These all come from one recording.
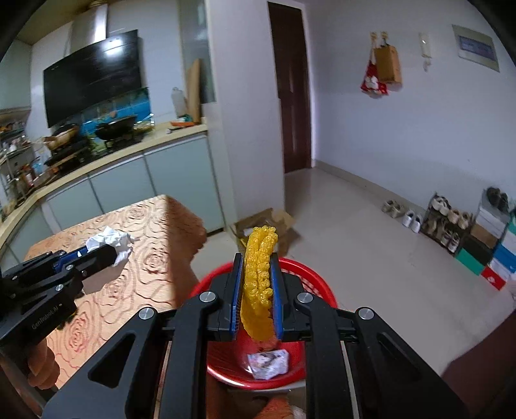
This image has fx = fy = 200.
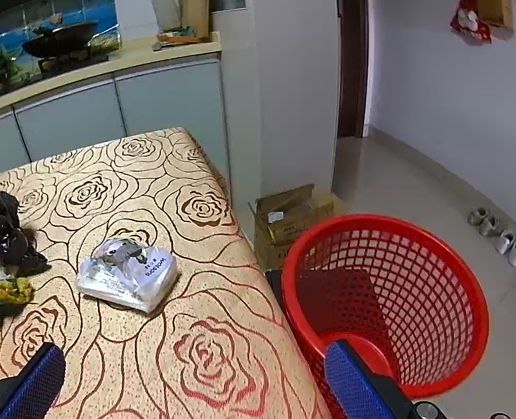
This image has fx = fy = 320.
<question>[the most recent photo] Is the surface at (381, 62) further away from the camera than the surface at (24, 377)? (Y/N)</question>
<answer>Y</answer>
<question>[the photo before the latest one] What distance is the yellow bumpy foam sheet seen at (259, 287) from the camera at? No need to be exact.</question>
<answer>The z-distance from the camera to the yellow bumpy foam sheet seen at (259, 287) is 4 in.</answer>
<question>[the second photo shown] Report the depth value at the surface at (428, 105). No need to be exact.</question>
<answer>The distance between the camera and the surface at (428, 105) comes out to 71 in.</answer>
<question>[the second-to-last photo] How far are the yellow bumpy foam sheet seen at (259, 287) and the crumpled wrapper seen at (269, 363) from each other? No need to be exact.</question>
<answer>In the real scene, the yellow bumpy foam sheet seen at (259, 287) and the crumpled wrapper seen at (269, 363) are separated by 12 in, point to point.</answer>
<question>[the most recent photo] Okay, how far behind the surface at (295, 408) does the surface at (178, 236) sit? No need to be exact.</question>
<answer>Relative to the camera, the surface at (178, 236) is deeper than the surface at (295, 408) by 5 in.</answer>
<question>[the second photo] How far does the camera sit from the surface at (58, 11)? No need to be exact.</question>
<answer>The distance from the camera to the surface at (58, 11) is 43 in.</answer>
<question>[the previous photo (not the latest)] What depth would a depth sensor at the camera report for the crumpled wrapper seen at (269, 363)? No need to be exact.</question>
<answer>The depth of the crumpled wrapper seen at (269, 363) is 11 in.</answer>
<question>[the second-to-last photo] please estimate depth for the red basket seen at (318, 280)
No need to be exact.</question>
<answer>Relative to the camera, the red basket seen at (318, 280) sits at a depth of 10 in.</answer>
